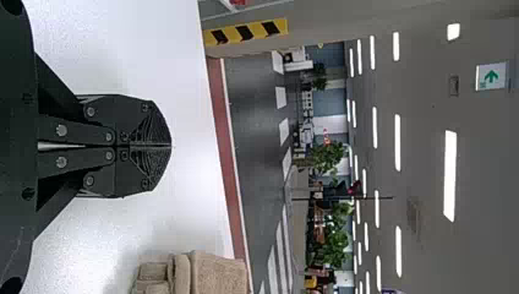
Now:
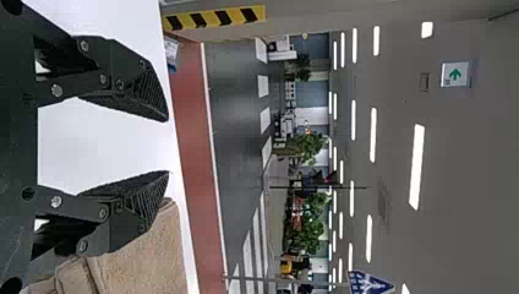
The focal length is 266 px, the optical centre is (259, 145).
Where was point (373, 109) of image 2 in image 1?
[397, 116]
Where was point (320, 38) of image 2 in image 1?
[335, 47]
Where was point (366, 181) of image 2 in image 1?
[392, 191]
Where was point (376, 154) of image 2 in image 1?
[402, 163]
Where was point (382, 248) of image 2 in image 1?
[414, 262]
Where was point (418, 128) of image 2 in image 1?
[448, 134]
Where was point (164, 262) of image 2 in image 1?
out of view
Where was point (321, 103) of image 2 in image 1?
[339, 111]
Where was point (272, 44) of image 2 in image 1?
[288, 55]
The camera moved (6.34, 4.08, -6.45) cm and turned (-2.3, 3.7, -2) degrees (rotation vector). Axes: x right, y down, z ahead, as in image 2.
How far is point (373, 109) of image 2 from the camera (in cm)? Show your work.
Same point in image 1: (397, 116)
Lens distortion: small
Without the rotation = (397, 116) rotated by (2.3, -3.7, 2) degrees = (378, 111)
Parallax in x = 378 - 373 = 5 px, too small to triangulate
Estimated depth ≈ 604.1 cm
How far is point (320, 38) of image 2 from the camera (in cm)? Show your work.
Same point in image 1: (335, 47)
Lens distortion: small
Without the rotation = (335, 47) rotated by (2.3, -3.7, 2) degrees = (321, 39)
Parallax in x = 321 - 320 = 1 px, too small to triangulate
Estimated depth ≈ 1239.0 cm
